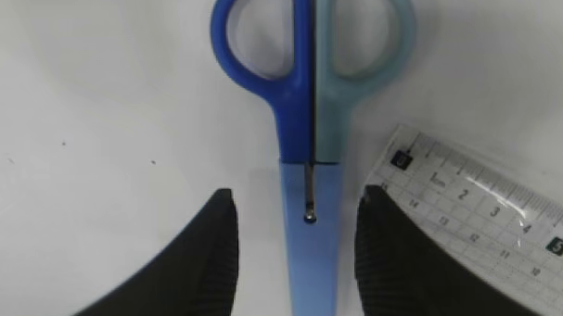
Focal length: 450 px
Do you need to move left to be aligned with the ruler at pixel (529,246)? Nope.
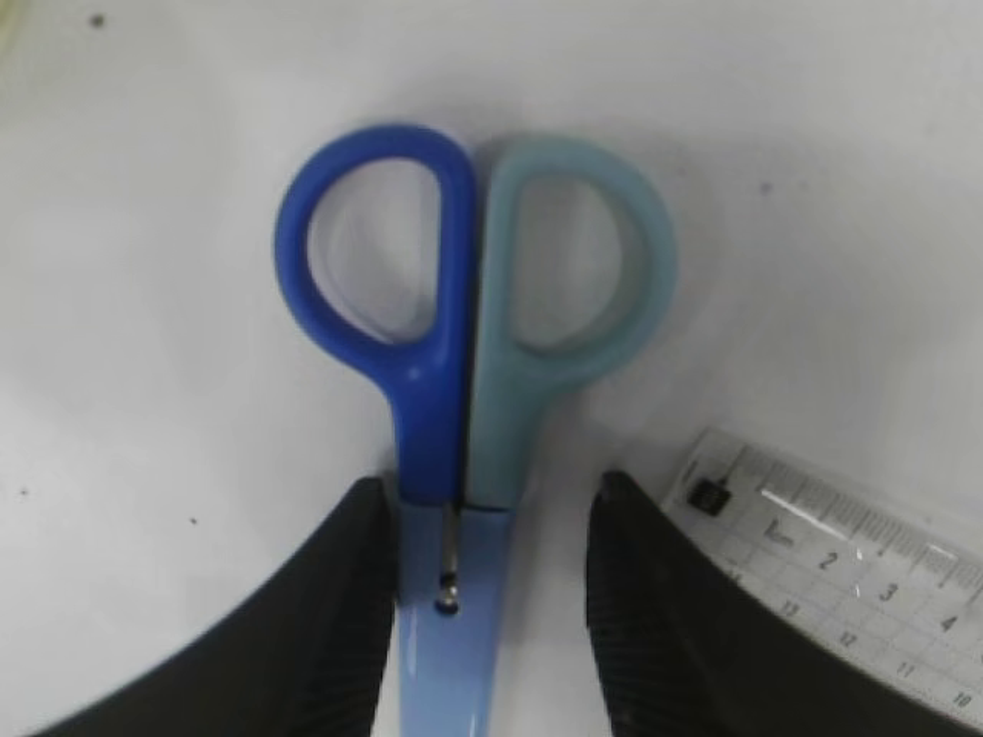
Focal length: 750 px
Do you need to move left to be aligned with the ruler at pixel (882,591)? Nope.
